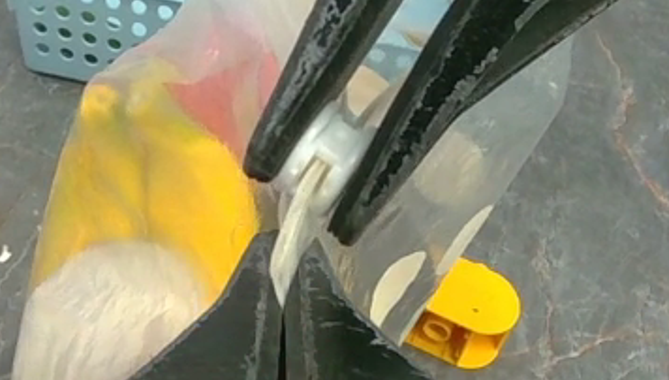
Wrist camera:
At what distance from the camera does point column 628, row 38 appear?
630 mm
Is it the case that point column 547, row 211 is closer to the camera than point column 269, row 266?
no
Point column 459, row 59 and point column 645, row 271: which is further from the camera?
point column 645, row 271
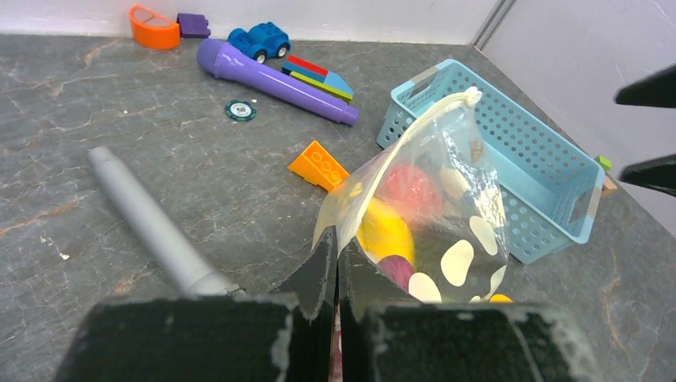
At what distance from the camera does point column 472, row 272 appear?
218 mm
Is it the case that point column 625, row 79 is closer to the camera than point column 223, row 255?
no
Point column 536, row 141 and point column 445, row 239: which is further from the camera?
point column 536, row 141
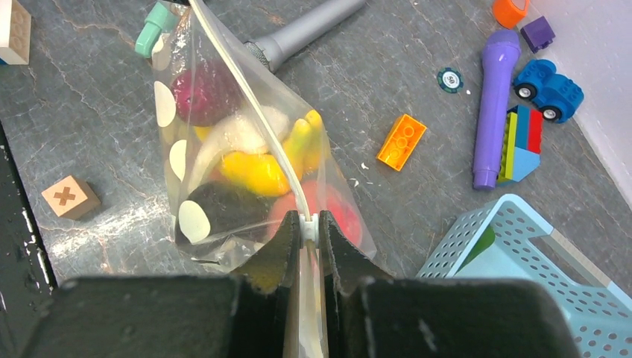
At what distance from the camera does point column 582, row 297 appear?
369 mm
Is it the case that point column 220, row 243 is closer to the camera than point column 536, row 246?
yes
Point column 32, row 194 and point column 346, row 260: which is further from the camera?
point column 32, row 194
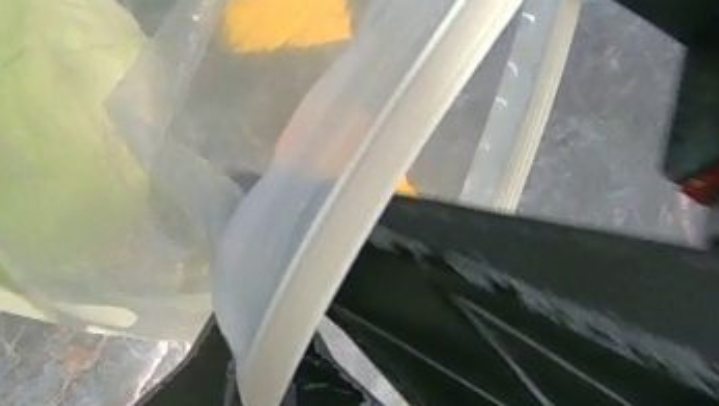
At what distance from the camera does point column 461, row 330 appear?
121 mm
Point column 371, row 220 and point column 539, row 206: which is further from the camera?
point column 539, row 206
